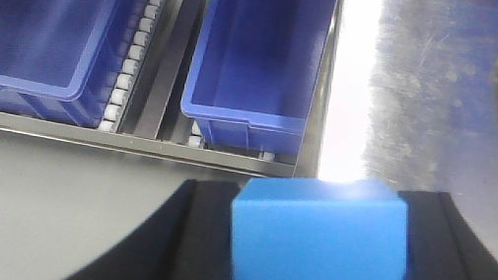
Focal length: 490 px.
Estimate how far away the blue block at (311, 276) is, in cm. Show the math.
Actual size ~ 3.1 cm
Edges: (233, 276), (403, 277)
Apparent size = sqrt((403 - 233)**2 + (277 - 276)**2) = 170 px
Depth = focal length * actual size / apparent size = 490 * 3.1 / 170 = 8.9 cm
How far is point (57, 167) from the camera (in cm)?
106.5
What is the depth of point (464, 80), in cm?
35.6
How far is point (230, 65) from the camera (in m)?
0.955
